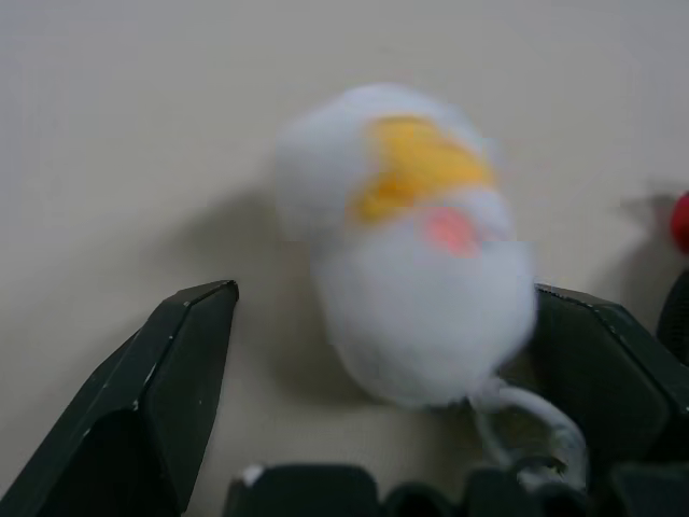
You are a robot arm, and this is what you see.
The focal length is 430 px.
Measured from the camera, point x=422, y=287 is 7.4cm away.
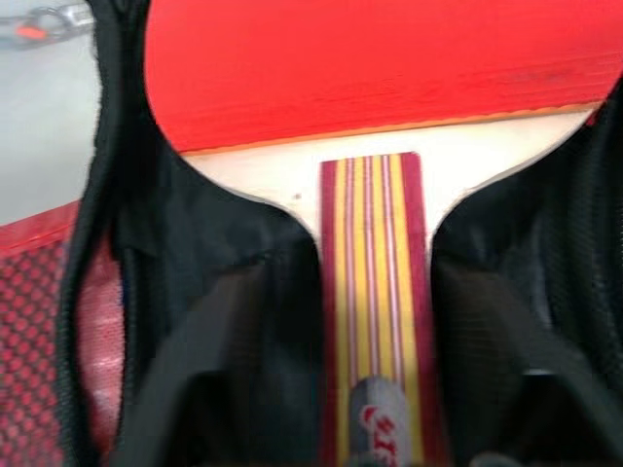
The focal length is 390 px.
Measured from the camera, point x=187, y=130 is 11.5cm away.
